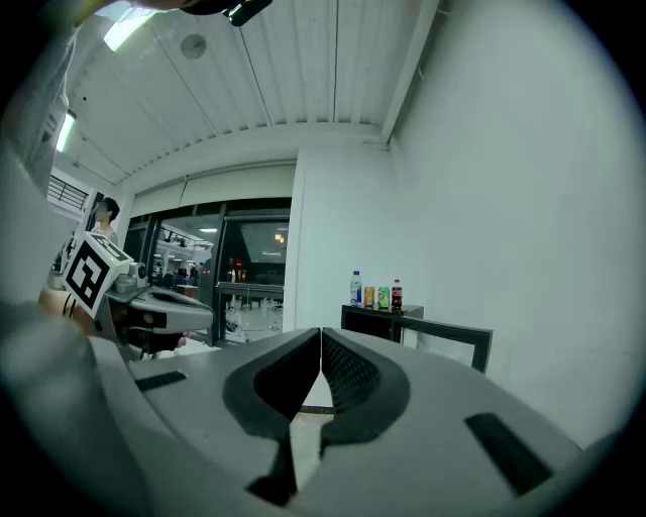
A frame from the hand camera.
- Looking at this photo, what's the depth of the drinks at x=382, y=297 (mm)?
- around 797 mm
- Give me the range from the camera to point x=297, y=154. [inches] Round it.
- around 62 in
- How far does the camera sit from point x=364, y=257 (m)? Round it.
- around 1.23 m
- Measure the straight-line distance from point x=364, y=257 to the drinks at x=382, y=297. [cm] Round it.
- around 48 cm
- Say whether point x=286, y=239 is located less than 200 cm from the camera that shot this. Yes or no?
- yes
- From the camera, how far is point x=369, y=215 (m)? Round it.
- around 1.30 m
